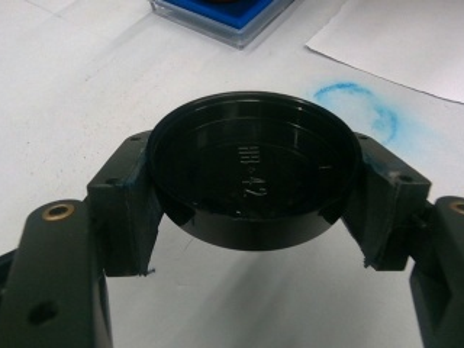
Question: width of the cap at 253,170, in inches?
Answer: roughly 2.3 in

Question: Need the farther of the cap at 253,170 and the stain at 360,109 from the camera.
Answer: the stain

Question: The stain at 360,109 and the cap at 253,170: distance, in inches?
Answer: roughly 3.8 in

